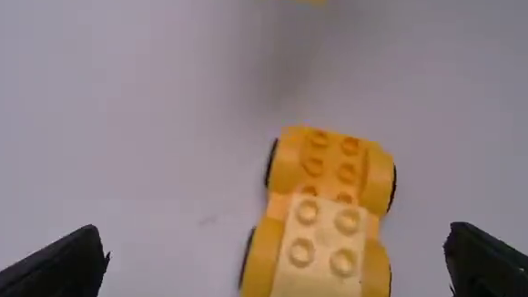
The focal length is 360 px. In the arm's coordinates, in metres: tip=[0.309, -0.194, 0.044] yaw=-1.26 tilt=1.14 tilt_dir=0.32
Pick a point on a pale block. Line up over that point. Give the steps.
Pale block: at (320, 286)
Where the gripper would land: (279, 286)
Offset right in the image ≈ 0.015 m
Offset up in the image ≈ 0.000 m
Image right, in the arm's axes = (cos(yaw), sin(yaw)) = (cos(-1.26), sin(-1.26)) = (0.306, -0.952)
Image up, in the arm's axes = (-sin(yaw), cos(yaw)) = (0.952, 0.306)
Move = offset right * image right + offset up * image up = 0.015 * (0.306, -0.952) + 0.000 * (0.952, 0.306) = (0.005, -0.014) m
Target = tip + move = (0.309, -0.194) + (0.005, -0.014) = (0.314, -0.208) m
Distance to move = sqrt(0.005^2 + (-0.014)^2) = 0.015 m
Lined up before moving (within 0.02 m)? 0.015 < 0.02, so yes
